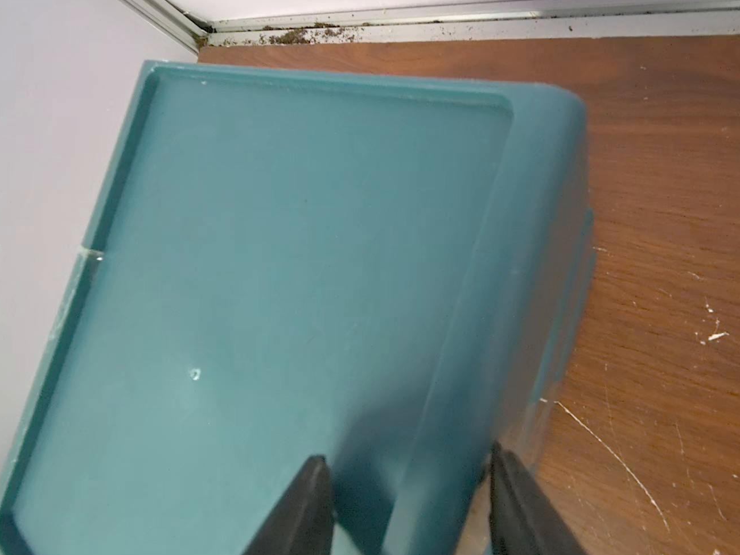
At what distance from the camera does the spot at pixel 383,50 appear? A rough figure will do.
16 inches
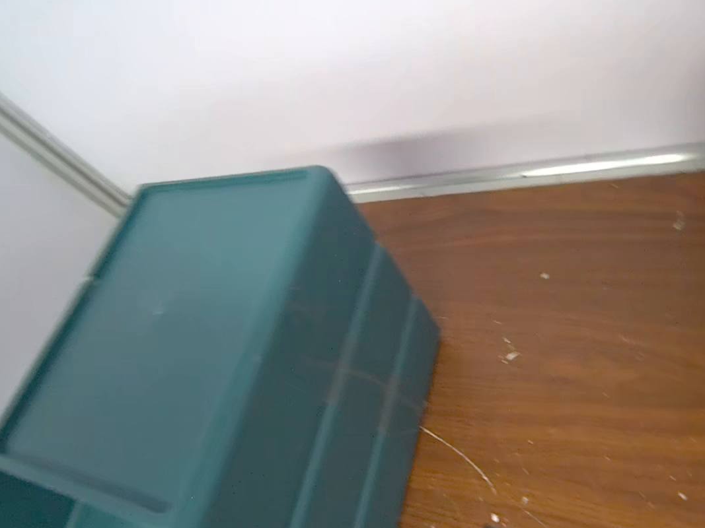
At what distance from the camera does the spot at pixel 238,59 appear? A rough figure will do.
19 inches
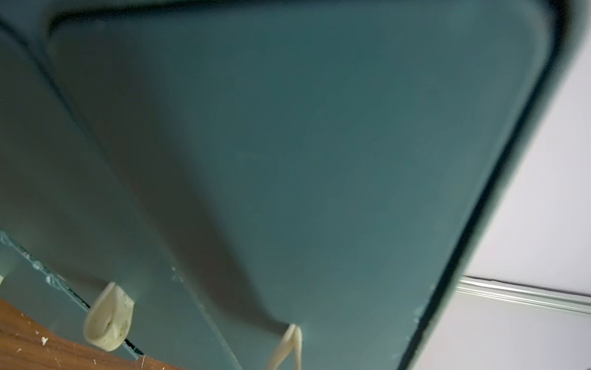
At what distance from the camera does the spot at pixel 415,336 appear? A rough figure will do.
4 inches
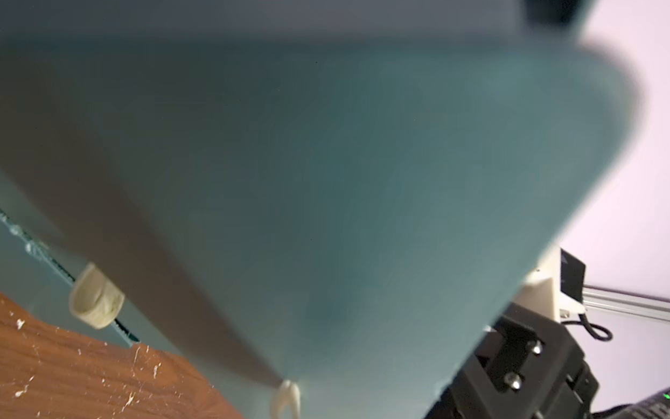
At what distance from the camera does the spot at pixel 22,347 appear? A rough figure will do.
8 inches
